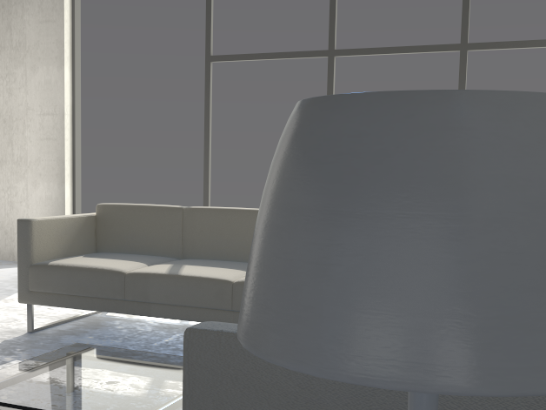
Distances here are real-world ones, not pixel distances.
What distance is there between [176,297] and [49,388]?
1.31 meters

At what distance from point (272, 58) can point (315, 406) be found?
16.6 feet

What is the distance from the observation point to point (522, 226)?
55 cm

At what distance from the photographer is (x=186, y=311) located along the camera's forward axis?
3.58m

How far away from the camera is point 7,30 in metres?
6.76

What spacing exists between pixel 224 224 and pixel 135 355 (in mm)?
1487

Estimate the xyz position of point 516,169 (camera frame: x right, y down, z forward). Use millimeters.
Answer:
(172, -25, 563)

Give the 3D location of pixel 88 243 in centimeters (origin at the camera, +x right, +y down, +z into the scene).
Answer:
(-106, 22, 437)

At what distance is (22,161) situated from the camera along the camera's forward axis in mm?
6757

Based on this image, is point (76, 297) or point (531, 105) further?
point (76, 297)

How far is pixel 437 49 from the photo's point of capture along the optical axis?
564 cm

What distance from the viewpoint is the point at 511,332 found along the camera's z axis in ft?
1.79

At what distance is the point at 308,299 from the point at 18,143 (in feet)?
21.7

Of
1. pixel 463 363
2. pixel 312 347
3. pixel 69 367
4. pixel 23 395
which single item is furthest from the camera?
pixel 69 367

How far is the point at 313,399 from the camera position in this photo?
124 centimetres

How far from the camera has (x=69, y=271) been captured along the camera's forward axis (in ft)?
12.4

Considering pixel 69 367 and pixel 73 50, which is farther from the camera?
pixel 73 50

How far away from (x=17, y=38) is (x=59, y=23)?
454 millimetres

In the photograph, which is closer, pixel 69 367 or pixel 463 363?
pixel 463 363

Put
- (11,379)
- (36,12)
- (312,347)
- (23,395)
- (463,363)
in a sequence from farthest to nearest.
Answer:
(36,12) > (11,379) > (23,395) > (312,347) > (463,363)

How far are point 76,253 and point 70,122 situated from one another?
2685 mm

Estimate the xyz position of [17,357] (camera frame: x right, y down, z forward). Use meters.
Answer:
(-1.16, 0.69, 3.40)

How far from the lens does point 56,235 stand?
4085 mm
